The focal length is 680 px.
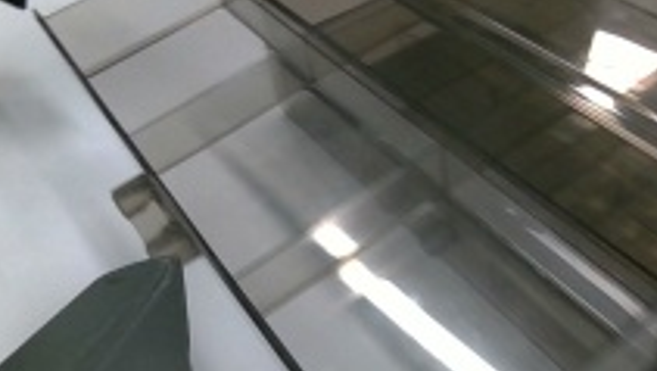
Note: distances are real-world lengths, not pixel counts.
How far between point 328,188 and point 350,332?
3.06 inches

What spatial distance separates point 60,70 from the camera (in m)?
0.41

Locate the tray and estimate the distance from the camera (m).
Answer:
(350, 269), 0.266 m

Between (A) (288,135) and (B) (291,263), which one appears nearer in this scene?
(B) (291,263)

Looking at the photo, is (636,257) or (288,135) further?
(288,135)

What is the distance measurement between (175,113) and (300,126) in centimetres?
7.0

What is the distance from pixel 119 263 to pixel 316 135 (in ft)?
0.34

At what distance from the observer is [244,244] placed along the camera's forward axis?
28.5 centimetres

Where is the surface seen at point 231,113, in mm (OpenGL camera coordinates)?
(-48, 36, -354)

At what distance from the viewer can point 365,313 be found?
0.817 ft

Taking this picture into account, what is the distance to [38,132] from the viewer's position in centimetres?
37.2

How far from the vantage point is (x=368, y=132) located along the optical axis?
0.27m

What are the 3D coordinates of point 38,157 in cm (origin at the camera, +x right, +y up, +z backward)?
(-14.4, 1.3, -35.5)

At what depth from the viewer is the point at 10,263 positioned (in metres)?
0.30

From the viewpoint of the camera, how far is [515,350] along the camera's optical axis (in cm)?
22.6

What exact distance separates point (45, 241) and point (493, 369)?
0.669ft

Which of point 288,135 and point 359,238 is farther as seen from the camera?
point 288,135

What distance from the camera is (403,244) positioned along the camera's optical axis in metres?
0.27
